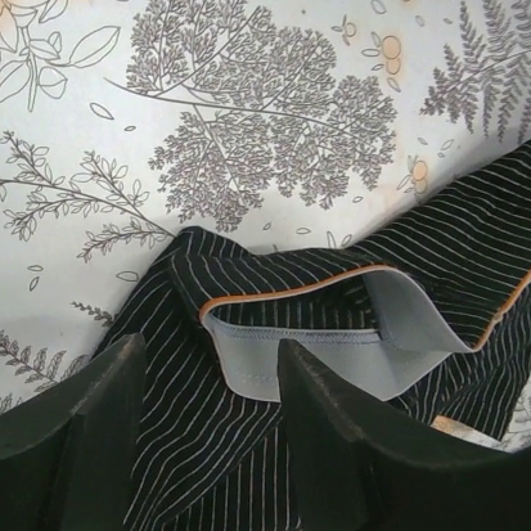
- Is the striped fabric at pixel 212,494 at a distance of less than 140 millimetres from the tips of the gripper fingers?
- Yes
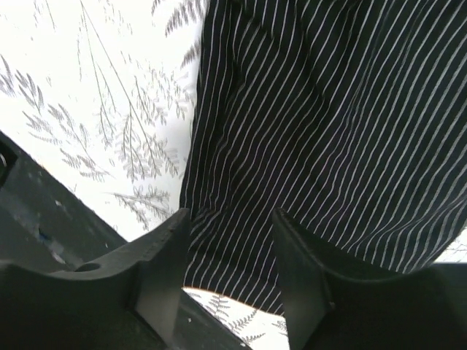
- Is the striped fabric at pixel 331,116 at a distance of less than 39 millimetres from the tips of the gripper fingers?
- No
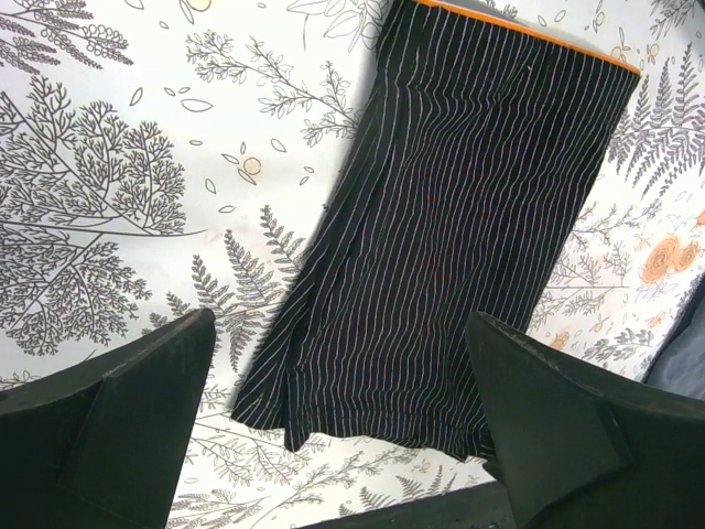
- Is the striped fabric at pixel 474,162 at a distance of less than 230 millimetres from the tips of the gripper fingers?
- Yes
